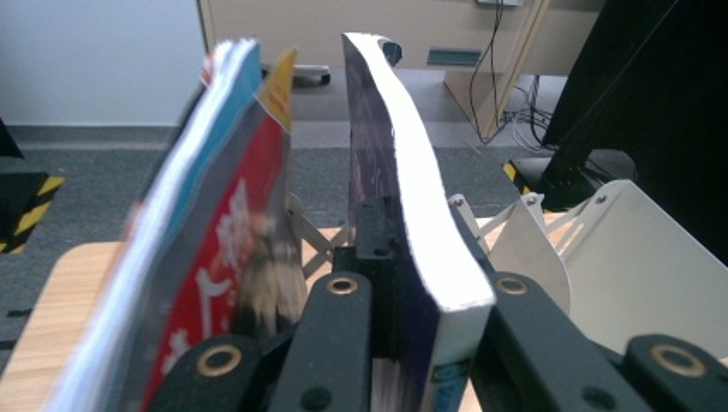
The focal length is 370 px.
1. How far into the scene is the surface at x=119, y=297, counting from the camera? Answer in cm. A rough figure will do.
I'd say 6 centimetres.
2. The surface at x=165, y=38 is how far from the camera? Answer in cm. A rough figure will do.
124 centimetres, roughly.
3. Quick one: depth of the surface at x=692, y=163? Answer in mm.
1243 millimetres, roughly.
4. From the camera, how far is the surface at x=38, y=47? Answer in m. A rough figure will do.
Close to 1.21 metres.
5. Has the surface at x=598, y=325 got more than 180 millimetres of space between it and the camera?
Yes
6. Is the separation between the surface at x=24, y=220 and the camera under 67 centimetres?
No
